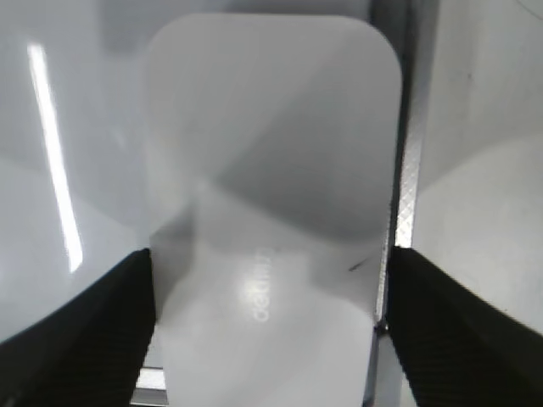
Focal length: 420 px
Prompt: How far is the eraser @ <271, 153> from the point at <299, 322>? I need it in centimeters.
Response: 4.8 centimeters.

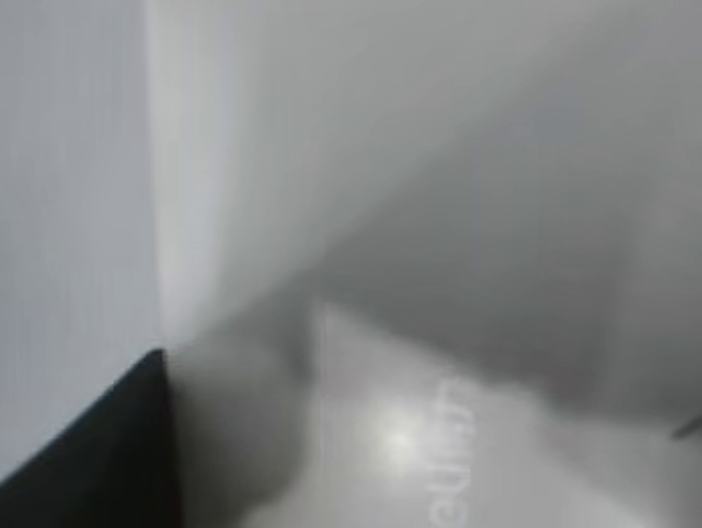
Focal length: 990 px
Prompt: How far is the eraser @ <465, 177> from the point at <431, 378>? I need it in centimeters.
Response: 2.2 centimeters.

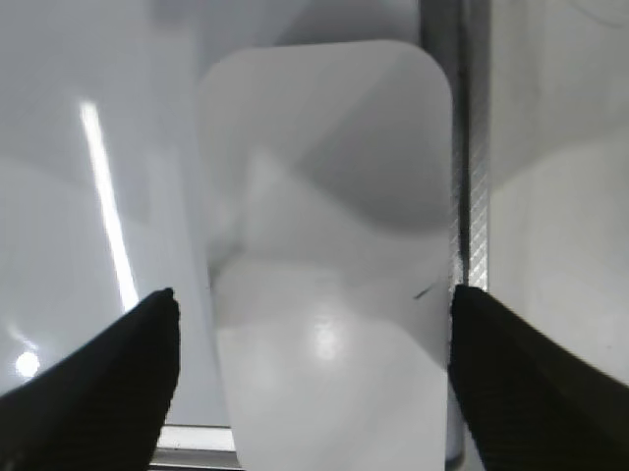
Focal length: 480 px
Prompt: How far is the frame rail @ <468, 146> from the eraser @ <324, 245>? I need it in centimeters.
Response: 5.6 centimeters.

